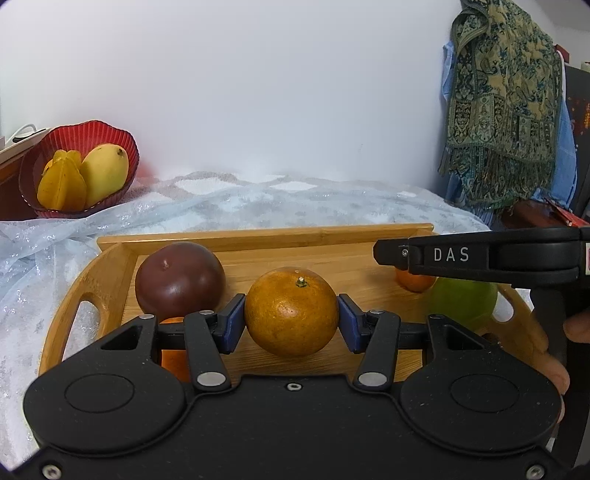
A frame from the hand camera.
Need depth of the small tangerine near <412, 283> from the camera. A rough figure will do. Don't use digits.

two hundred twenty-nine millimetres

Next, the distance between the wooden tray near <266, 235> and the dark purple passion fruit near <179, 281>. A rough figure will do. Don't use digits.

one hundred eighteen millimetres

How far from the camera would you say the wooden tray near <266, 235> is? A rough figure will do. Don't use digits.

two hundred sixty-eight millimetres

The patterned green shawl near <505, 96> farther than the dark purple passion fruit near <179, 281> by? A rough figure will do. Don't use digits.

three hundred eight millimetres

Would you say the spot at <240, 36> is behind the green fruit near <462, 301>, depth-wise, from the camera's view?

yes

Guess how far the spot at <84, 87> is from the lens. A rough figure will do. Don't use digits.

three hundred seventy-six millimetres

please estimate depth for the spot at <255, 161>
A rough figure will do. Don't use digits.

five hundred seventy millimetres

